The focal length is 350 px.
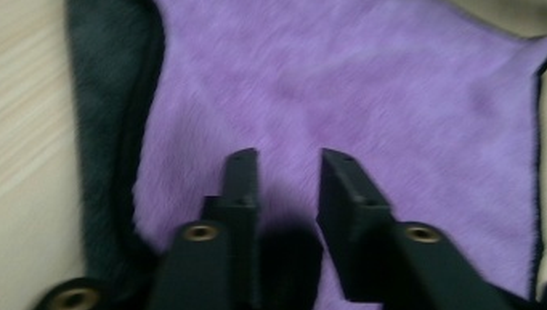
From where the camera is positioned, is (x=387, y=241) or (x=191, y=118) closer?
(x=387, y=241)

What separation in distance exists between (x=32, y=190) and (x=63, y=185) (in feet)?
0.035

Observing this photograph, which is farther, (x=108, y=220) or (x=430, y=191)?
(x=430, y=191)

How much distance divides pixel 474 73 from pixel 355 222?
0.748 feet

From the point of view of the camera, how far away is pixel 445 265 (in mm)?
63

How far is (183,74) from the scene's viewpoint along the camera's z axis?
0.575 feet

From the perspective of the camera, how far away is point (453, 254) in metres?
0.066

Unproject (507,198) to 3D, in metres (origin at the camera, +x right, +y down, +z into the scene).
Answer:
(0.134, 0.025, 0.204)

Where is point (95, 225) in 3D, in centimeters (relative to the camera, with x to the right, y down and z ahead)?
(-6.0, 2.4, 11.4)

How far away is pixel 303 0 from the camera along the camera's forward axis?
24.2 cm

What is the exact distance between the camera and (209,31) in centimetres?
20.1

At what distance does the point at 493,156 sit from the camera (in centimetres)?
21.8

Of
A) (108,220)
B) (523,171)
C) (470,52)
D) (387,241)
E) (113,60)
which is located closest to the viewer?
(387,241)

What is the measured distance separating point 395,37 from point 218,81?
5.54 inches

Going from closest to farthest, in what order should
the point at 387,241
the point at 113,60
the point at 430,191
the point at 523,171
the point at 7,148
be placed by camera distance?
1. the point at 387,241
2. the point at 7,148
3. the point at 113,60
4. the point at 430,191
5. the point at 523,171

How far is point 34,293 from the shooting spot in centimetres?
11.5

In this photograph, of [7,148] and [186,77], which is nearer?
[7,148]

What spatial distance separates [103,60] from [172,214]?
0.307 feet

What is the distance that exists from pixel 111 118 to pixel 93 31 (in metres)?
0.057

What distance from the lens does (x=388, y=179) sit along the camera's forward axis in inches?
7.34

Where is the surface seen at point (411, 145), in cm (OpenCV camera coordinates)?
(7.9, -0.6, 20.4)

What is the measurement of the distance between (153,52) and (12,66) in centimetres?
6.4

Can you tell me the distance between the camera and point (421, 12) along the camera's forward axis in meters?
0.280
